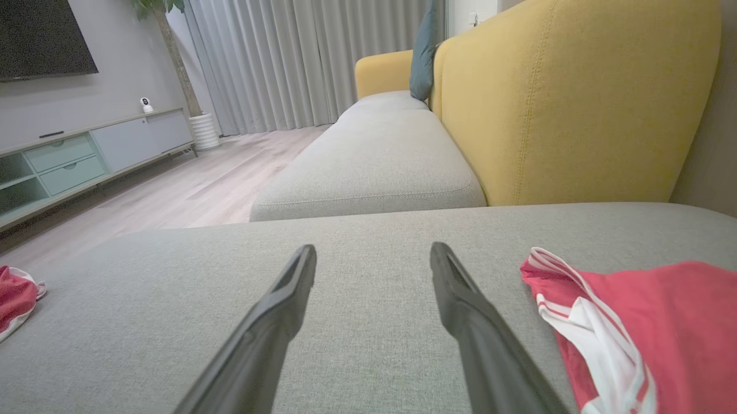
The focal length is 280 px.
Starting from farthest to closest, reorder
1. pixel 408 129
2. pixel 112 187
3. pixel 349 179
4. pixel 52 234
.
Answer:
pixel 112 187, pixel 52 234, pixel 408 129, pixel 349 179

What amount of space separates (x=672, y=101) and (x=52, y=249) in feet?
7.86

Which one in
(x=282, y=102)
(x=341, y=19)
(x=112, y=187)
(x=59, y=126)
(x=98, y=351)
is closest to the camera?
(x=98, y=351)

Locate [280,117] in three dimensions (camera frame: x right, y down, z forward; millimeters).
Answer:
(-1174, -1499, 3754)

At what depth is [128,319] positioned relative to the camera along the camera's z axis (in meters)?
0.29

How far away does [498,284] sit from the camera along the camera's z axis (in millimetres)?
266

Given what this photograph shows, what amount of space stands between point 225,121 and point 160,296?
13.906 ft

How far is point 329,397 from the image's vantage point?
0.647 feet

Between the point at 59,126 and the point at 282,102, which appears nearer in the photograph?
the point at 59,126

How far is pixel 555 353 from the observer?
0.660 ft

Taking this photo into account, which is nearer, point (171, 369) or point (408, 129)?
point (171, 369)

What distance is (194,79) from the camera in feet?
11.12

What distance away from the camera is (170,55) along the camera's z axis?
9.441ft

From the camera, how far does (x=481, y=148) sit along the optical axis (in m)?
0.66

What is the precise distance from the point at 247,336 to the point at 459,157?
768 mm

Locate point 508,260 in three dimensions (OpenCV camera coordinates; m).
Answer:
(0.146, 0.032, 0.296)

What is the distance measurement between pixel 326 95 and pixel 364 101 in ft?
5.16

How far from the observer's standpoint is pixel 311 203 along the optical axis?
0.64 m

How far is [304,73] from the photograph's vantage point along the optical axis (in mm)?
3472

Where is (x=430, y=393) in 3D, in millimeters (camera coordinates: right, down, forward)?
(42, 111, 191)

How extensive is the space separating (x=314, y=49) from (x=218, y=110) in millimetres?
1554

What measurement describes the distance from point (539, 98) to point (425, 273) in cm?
36.9
